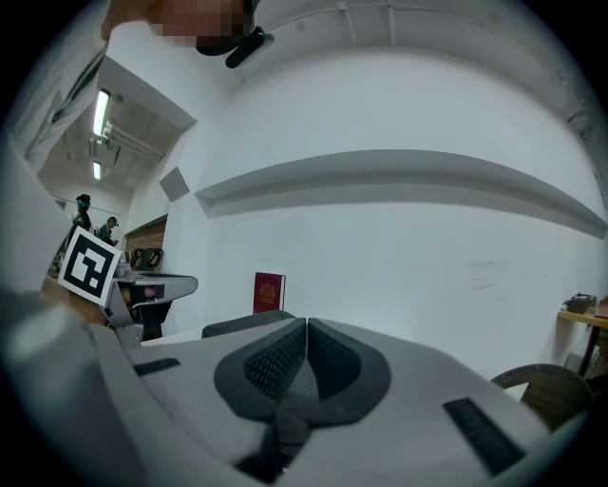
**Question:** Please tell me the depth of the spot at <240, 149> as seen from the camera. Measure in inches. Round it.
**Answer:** 29 inches.

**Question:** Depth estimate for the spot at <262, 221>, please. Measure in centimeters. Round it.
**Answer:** 78 centimeters.

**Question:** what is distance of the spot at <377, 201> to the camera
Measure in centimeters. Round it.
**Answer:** 59 centimeters.

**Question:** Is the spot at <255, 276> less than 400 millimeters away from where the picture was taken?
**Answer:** No.

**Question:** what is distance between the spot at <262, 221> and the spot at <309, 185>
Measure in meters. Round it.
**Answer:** 0.32 meters.

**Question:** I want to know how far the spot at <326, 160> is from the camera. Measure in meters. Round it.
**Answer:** 0.57 meters.

